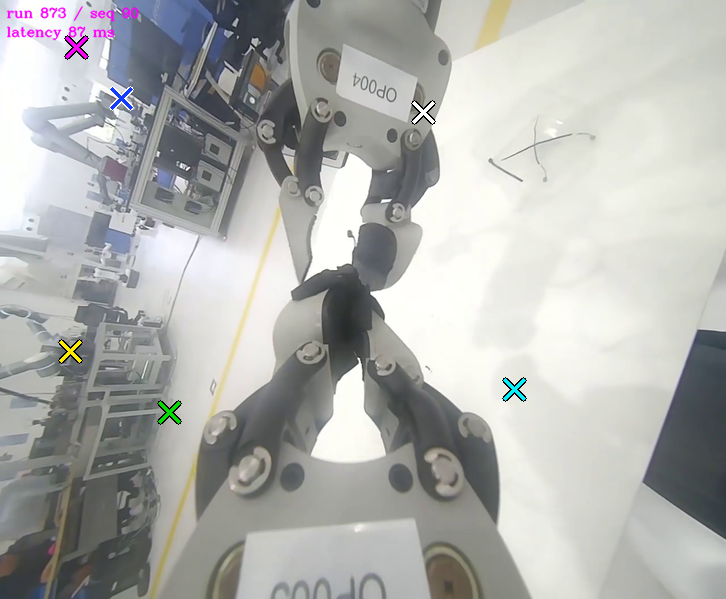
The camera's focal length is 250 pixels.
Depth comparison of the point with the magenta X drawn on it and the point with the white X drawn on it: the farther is the point with the magenta X drawn on it.
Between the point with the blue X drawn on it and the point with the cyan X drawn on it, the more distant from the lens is the point with the blue X drawn on it.
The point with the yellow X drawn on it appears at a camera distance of 10 feet.
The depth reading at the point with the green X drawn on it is 10 feet.
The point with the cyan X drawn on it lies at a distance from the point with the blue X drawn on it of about 13 feet.
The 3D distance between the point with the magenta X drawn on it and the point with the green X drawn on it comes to 14 feet.
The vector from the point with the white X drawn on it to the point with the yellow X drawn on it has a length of 15 feet.
